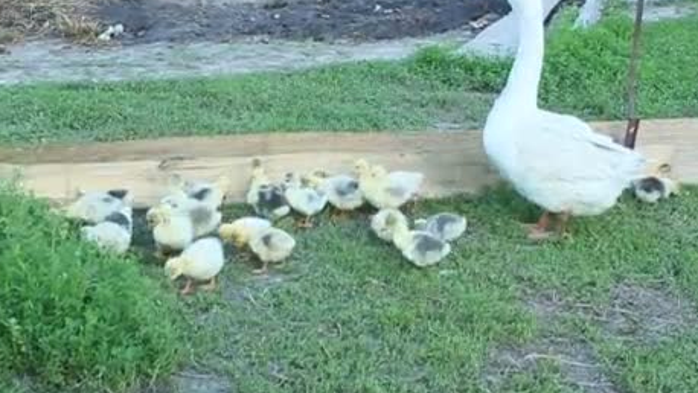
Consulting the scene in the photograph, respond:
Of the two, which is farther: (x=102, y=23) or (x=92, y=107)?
(x=102, y=23)

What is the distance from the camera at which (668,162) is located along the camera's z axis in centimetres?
463

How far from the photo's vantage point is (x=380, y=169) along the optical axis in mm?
4281

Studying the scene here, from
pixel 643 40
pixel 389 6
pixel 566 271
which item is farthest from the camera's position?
pixel 389 6

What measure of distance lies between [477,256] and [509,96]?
54 centimetres

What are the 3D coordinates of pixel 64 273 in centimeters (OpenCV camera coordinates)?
(-69, 19, 318)

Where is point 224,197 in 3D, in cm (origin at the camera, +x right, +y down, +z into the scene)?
(-41, 0, 436)

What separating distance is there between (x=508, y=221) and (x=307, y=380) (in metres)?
1.29

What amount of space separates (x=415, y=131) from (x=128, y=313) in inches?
79.8

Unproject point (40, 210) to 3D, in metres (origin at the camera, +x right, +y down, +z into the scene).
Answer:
(-0.89, 0.04, 3.81)

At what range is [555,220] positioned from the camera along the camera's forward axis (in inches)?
166

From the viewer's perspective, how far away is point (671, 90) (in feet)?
19.4

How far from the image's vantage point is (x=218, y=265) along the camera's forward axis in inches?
148

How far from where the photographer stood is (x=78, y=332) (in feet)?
10.3

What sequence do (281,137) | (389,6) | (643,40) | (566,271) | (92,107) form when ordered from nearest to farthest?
(566,271) < (281,137) < (92,107) < (643,40) < (389,6)

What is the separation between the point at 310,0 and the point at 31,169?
13.8 ft

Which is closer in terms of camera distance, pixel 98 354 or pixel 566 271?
pixel 98 354

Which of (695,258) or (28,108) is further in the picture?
(28,108)

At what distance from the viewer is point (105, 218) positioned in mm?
3931

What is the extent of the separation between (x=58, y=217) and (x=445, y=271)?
1.14 m

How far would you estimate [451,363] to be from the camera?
334cm

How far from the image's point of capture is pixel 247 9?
7994 mm

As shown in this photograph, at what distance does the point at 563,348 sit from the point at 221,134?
1.88m
